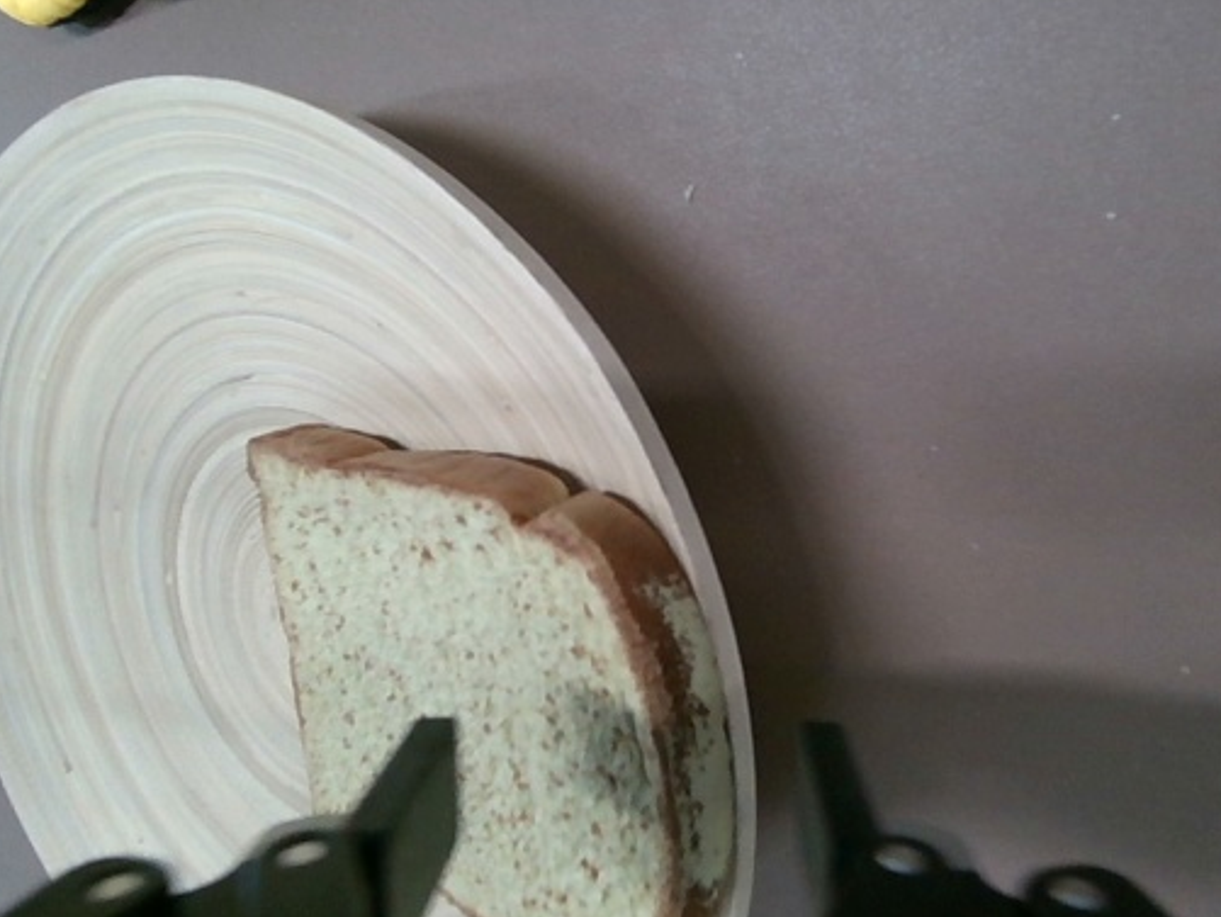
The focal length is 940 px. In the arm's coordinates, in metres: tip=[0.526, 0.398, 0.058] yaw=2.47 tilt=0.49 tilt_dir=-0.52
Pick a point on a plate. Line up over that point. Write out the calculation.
Plate: pixel (198, 263)
Going straight down, the gripper lands at: (645, 755)
Offset right in the picture ≈ -0.149 m
Offset up in the picture ≈ 0.087 m
Picture right, in the arm's axes = (cos(yaw), sin(yaw)) = (cos(2.47), sin(2.47)) = (-0.783, 0.622)
Picture up, in the arm's axes = (-sin(yaw), cos(yaw)) = (-0.622, -0.783)
Move = offset right * picture right + offset up * picture up = -0.149 * (-0.783, 0.622) + 0.087 * (-0.622, -0.783) = (0.063, -0.161) m
Target = tip + move = (0.526, 0.398) + (0.063, -0.161) = (0.589, 0.237) m
Length of the move = sqrt(0.063^2 + (-0.161)^2) = 0.173 m
Lined up before moving (within 0.02 m)? 0.173 >= 0.02, so no
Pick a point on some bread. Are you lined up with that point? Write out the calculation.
Bread: pixel (453, 584)
Going straight down, the gripper lands at: (645, 755)
Offset right in the picture ≈ -0.052 m
Offset up in the picture ≈ 0.020 m
Picture right, in the arm's axes = (cos(yaw), sin(yaw)) = (cos(2.47), sin(2.47)) = (-0.783, 0.622)
Picture up, in the arm's axes = (-sin(yaw), cos(yaw)) = (-0.622, -0.783)
Move = offset right * picture right + offset up * picture up = -0.052 * (-0.783, 0.622) + 0.020 * (-0.622, -0.783) = (0.028, -0.048) m
Target = tip + move = (0.526, 0.398) + (0.028, -0.048) = (0.554, 0.350) m
Length of the move = sqrt(0.028^2 + (-0.048)^2) = 0.056 m
Lined up (within 0.02 m)? 0.056 >= 0.02, so no
